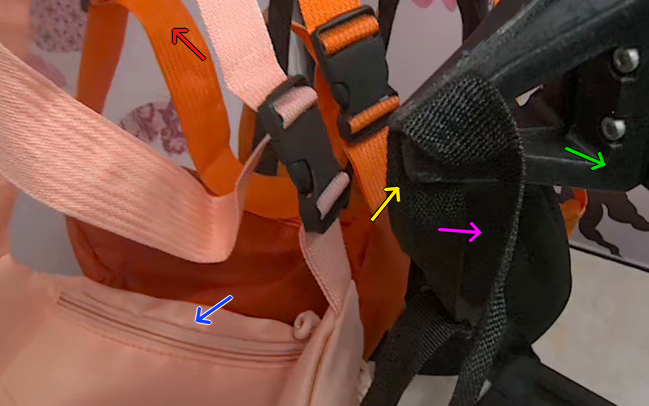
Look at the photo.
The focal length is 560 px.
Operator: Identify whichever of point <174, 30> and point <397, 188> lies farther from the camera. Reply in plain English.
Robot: Point <174, 30> is further away.
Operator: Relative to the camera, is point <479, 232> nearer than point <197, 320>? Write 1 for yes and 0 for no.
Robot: 1
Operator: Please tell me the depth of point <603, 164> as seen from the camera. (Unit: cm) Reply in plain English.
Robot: Point <603, 164> sits about 16 cm away.
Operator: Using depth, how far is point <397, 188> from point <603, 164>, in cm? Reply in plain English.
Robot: Best guess: 6 cm.
